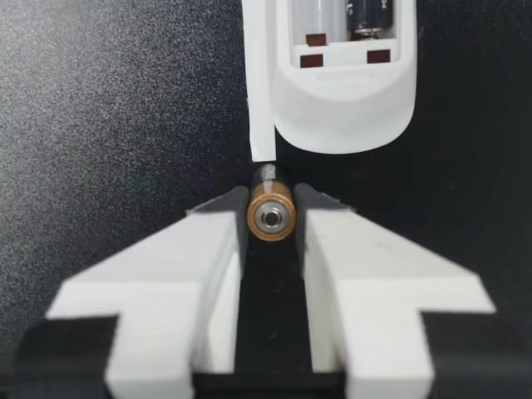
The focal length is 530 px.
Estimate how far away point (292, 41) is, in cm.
15.8
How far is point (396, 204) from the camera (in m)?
0.191
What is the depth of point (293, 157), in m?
0.188
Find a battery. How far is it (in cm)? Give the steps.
Pixel: (370, 17)
Opposite edges: (347, 19), (392, 19)
Size in pixels = 392 − 347 = 45 px
True size ≈ 1.3 cm
Distance = focal length × true size ÷ size in pixels = 530 × 1.3 ÷ 45 = 15.3 cm
